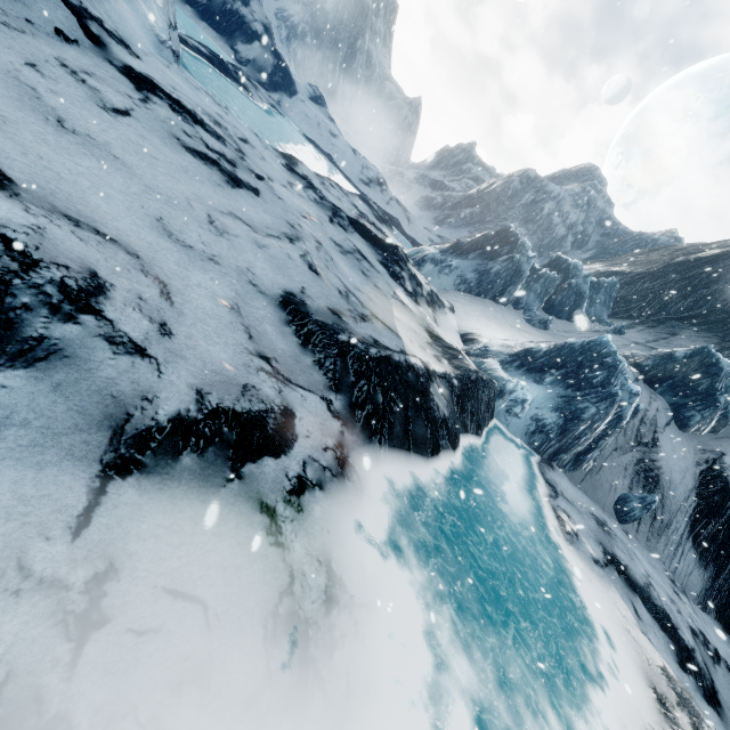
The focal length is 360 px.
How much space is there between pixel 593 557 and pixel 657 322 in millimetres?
30446

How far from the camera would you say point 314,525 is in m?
4.98

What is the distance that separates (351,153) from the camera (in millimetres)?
46656

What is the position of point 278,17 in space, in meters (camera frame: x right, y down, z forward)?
(-16.16, -65.18, 68.50)

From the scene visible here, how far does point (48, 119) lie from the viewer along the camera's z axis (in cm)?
664

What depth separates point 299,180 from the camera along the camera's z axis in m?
17.9

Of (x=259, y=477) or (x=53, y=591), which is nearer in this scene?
(x=53, y=591)

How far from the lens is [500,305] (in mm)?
29031

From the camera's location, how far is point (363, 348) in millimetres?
8359

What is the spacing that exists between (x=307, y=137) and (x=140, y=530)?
44.5 m

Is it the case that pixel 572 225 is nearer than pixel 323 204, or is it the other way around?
pixel 323 204

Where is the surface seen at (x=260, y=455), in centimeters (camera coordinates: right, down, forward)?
(-141, 123, 494)

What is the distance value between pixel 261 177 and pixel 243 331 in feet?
31.0

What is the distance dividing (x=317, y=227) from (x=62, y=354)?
1243 centimetres

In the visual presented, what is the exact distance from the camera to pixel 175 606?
336cm

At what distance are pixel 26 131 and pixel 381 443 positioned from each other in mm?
8200

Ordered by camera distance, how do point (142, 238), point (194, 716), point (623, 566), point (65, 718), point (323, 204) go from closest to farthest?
point (65, 718) → point (194, 716) → point (142, 238) → point (623, 566) → point (323, 204)

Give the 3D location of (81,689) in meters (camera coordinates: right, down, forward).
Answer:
(-2.07, 2.37, 2.66)

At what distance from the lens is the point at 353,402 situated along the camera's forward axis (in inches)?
291

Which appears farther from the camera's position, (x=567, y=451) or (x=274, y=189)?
(x=567, y=451)

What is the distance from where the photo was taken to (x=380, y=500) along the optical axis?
6.63m

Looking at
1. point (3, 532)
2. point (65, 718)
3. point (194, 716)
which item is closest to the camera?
point (65, 718)

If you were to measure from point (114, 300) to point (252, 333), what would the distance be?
96.0 inches
